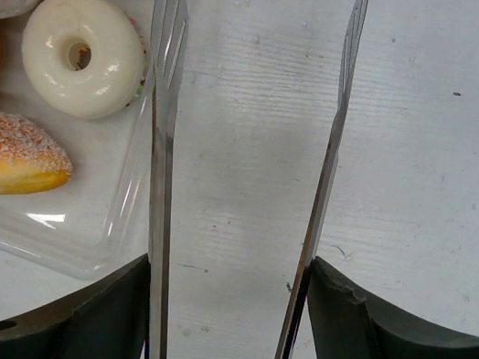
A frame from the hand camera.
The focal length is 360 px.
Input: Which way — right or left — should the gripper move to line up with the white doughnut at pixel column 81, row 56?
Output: left
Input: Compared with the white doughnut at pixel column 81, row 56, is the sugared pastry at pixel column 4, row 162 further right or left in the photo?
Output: left
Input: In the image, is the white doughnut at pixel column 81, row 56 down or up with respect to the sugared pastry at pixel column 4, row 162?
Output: up
